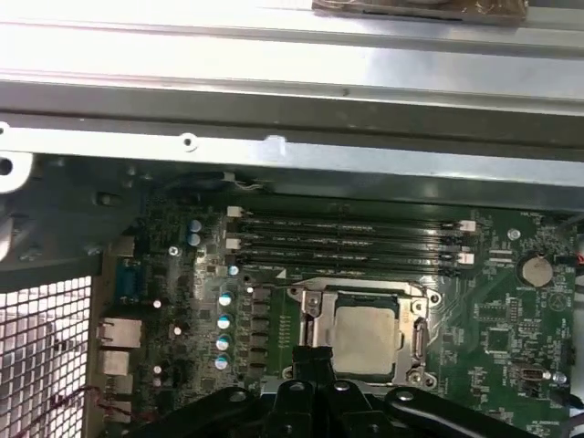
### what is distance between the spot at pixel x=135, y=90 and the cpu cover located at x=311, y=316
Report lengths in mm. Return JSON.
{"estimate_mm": 181}

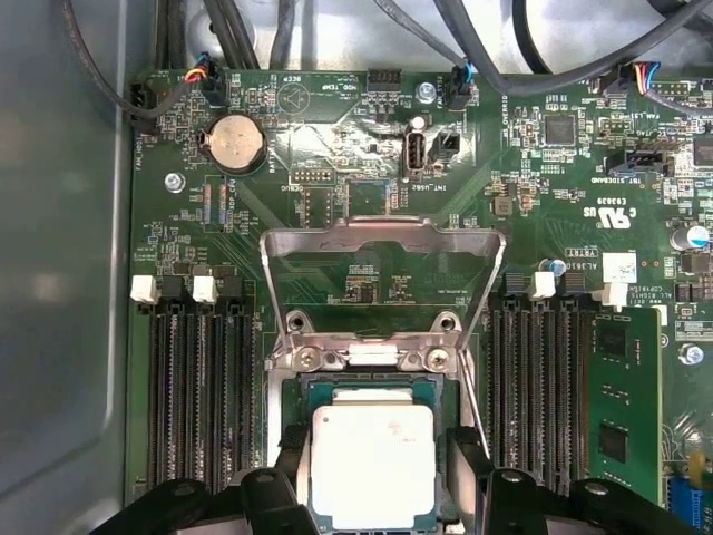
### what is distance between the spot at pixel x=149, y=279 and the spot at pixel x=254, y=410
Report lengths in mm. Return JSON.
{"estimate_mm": 59}

